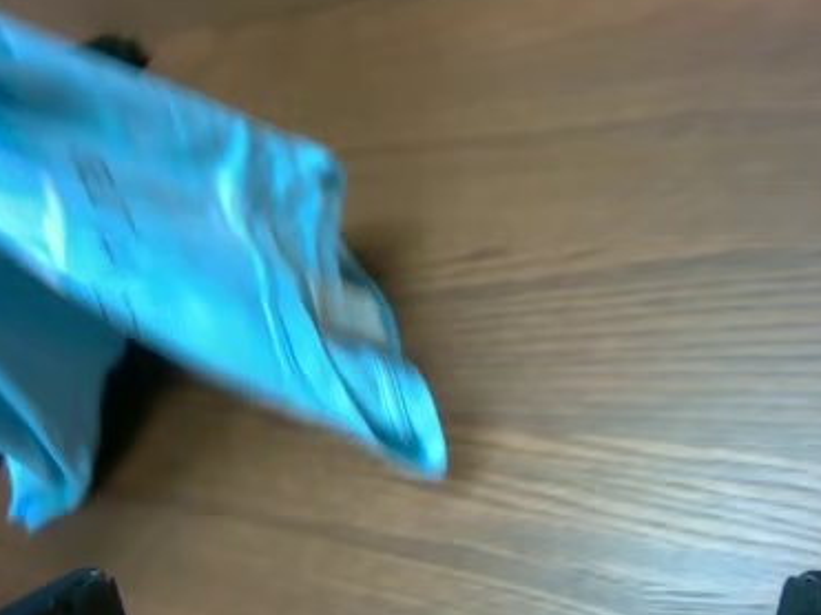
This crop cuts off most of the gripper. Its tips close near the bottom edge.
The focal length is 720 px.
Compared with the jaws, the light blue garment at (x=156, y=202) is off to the left.
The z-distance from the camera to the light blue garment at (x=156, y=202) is 13 inches.
